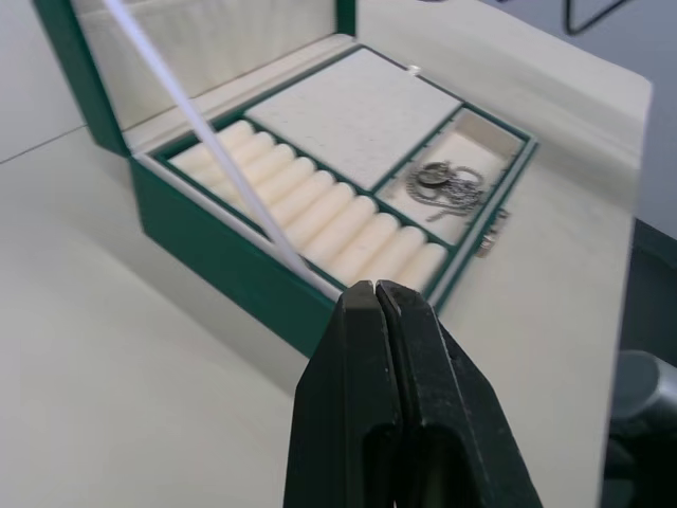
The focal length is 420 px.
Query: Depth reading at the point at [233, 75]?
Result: approx. 26.3 centimetres
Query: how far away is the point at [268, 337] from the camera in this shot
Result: approx. 22.6 centimetres
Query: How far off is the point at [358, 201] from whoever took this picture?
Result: approx. 22.3 centimetres
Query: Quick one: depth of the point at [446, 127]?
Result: approx. 28.9 centimetres
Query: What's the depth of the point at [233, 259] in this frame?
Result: approx. 20.3 centimetres
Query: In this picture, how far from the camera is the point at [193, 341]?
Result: approx. 21.5 centimetres
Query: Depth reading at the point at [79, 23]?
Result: approx. 16.7 centimetres
